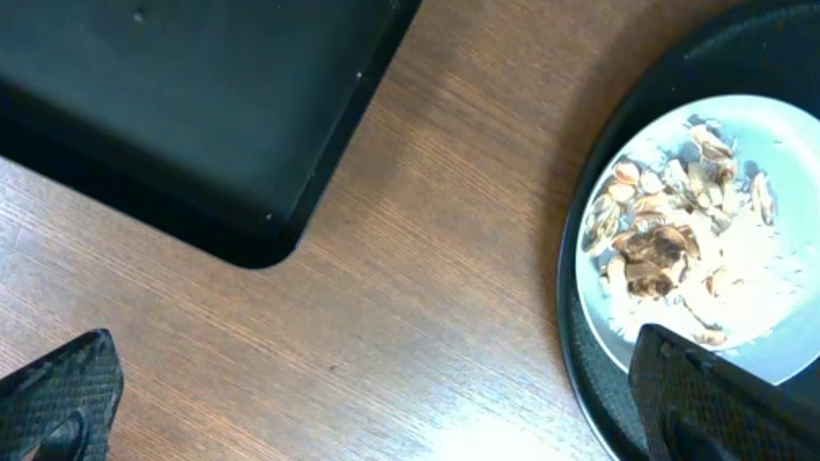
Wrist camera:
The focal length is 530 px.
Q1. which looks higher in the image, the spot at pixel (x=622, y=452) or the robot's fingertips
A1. the robot's fingertips

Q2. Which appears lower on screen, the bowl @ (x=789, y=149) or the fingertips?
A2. the fingertips

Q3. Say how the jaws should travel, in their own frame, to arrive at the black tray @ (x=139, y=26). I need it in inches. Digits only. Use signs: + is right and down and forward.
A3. [-5.3, -0.6, +8.9]

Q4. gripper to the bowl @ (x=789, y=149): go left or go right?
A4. right

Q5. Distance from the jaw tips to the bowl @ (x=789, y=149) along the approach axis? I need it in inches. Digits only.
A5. 8.6

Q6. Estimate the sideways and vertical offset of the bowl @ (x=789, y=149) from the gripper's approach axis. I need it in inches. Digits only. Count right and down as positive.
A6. [+9.7, +2.2]

